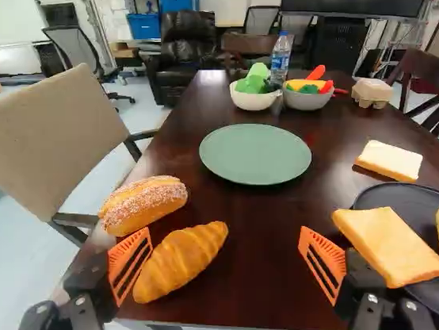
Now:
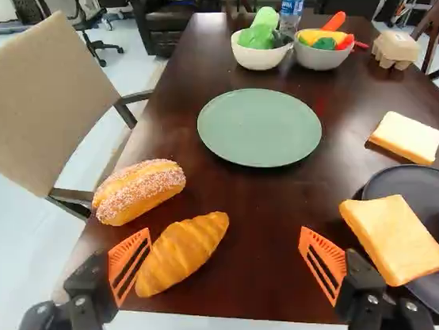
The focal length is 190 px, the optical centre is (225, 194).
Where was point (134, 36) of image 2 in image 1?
[145, 90]
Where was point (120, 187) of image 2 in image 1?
[127, 197]
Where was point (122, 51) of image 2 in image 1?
[134, 102]
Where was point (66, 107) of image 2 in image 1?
[81, 139]
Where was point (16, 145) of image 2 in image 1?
[30, 169]
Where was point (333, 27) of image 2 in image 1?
[315, 77]
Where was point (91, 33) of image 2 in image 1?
[107, 86]
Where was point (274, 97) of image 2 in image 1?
[268, 130]
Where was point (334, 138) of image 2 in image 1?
[324, 163]
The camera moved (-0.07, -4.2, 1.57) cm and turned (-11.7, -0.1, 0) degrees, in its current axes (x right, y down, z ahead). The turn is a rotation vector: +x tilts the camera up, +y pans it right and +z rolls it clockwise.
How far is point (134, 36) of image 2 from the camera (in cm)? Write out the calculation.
Same point in image 1: (145, 90)
Lens distortion: small
Corrected for the turn = (145, 90) rotated by (11.7, 0.1, 0) degrees = (133, 32)
Parallax in y = 32 - 36 = -4 px, too small to triangulate
Depth by eye ≈ 260.8 cm
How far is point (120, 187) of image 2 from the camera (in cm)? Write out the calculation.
Same point in image 1: (127, 197)
Lens distortion: small
Corrected for the turn = (127, 197) rotated by (11.7, 0.1, 0) degrees = (126, 158)
Parallax in y = 158 - 187 = -29 px
Pixels from centre = 158 - 194 = -36 px
Depth = (focal length × move down - pixels from centre × move ahead) / parallax = (190 × (-4.2) - (-36) × 1.57) / (-29) = (-798 - (-56.52)) / (-29) = -741.48 / (-29) = 25.6 cm
